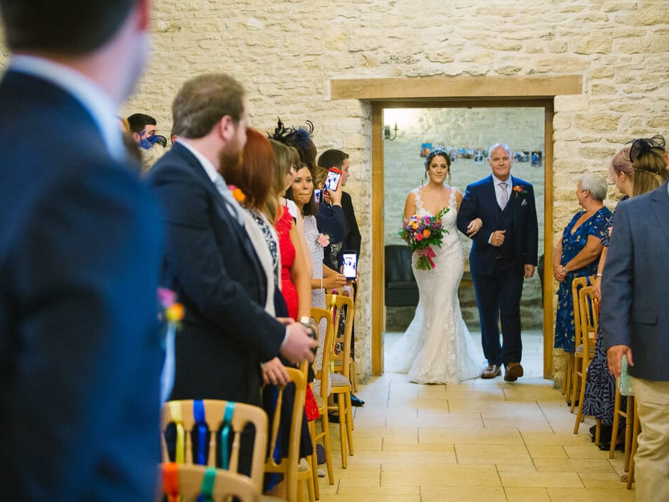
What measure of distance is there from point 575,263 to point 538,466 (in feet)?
6.02

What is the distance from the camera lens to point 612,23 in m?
6.66

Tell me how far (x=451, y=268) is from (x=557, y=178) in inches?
45.9

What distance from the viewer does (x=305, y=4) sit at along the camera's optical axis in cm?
693

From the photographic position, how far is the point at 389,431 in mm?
5506

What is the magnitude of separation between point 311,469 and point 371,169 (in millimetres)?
3873

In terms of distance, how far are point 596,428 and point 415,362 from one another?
2.18 meters

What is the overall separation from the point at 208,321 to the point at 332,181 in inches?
140

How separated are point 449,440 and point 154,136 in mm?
2596

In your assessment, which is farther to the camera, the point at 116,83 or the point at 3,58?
the point at 3,58

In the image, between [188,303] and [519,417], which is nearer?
[188,303]

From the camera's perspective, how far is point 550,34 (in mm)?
6717

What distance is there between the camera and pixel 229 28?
703cm

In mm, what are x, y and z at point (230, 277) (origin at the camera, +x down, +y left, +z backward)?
(76, 305, -2433)

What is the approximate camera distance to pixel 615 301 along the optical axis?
3496 mm

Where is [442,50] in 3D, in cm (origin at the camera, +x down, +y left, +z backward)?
(-163, -88, -681)

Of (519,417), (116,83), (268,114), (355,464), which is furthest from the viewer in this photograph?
(268,114)

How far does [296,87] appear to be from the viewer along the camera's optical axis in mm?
6973

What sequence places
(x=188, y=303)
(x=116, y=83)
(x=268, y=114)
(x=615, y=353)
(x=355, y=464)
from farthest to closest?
(x=268, y=114), (x=355, y=464), (x=615, y=353), (x=188, y=303), (x=116, y=83)

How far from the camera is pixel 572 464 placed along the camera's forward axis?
15.7ft

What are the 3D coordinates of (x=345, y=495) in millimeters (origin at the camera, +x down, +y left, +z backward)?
(1256, -59, -4290)

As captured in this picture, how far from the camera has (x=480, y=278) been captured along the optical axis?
7.24 m
